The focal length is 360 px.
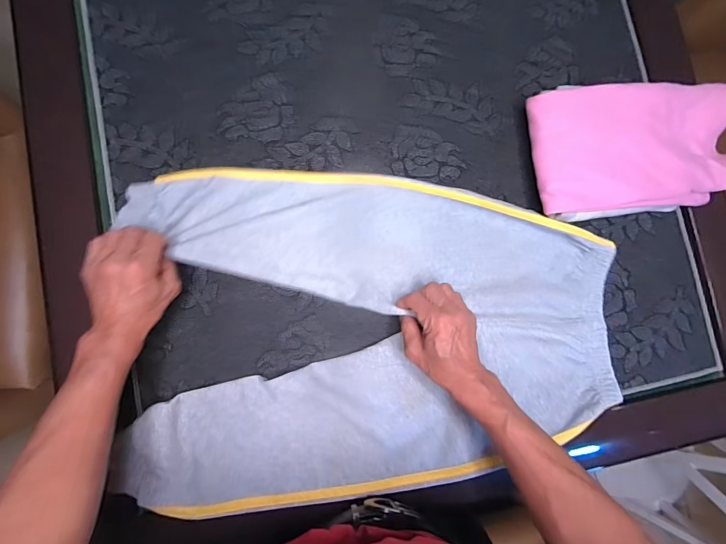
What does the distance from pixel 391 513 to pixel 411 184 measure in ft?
1.210

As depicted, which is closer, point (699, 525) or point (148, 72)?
point (148, 72)

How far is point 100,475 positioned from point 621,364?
583 mm

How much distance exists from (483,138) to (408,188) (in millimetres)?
129

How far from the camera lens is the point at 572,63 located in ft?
1.600

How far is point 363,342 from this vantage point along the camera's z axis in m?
0.454

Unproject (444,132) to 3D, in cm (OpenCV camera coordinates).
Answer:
(10.9, -18.5, 47.5)

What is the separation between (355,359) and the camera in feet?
1.424

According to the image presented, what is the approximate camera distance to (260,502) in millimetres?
416

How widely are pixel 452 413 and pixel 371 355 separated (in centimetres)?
12.5

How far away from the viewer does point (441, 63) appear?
1.562ft

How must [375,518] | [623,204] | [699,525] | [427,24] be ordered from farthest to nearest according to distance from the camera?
[699,525] > [427,24] > [623,204] > [375,518]

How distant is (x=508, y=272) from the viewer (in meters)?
0.467

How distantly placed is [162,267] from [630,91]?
1.834 feet

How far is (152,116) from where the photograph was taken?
432 millimetres

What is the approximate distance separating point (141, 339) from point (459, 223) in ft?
1.249

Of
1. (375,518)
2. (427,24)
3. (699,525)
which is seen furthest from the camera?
(699,525)

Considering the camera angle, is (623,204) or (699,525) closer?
(623,204)

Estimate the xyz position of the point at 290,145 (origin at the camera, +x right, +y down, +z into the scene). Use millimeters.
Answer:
(-92, -161, 454)

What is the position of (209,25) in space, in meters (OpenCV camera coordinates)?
(-0.193, -0.310, 0.439)

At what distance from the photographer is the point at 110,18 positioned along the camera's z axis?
1.399ft

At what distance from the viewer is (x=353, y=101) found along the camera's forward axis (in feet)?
1.518

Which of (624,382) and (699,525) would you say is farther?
(699,525)
